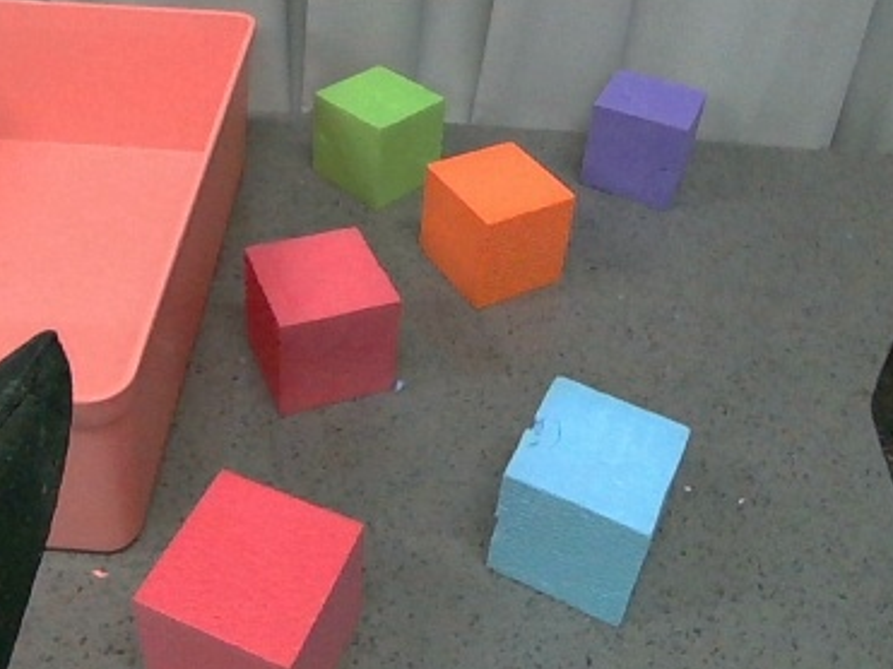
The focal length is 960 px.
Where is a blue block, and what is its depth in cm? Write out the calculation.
Pixel: (595, 468)
Opposite edges: (547, 593), (617, 400)
Size in the image = √((617 − 547)² + (593 − 400)²) = 205 px
Real size ≈ 8.2 cm
Depth = focal length × real size ÷ size in the image = 960 × 8.2 ÷ 205 = 38.4 cm
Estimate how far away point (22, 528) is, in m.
0.088
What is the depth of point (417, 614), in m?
0.379
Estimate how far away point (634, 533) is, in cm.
34.8
